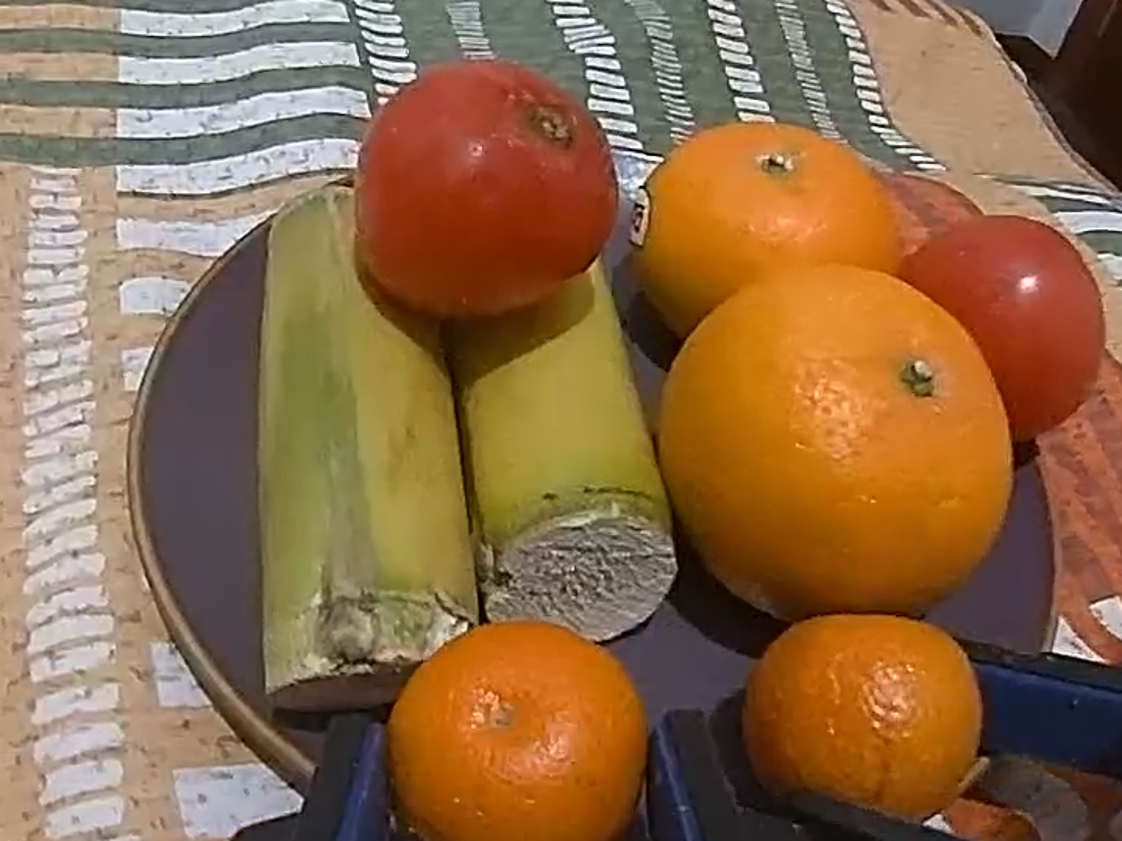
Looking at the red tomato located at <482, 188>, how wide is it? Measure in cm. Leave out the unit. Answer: 4.4
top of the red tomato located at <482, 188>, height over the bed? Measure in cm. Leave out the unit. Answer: 6.6
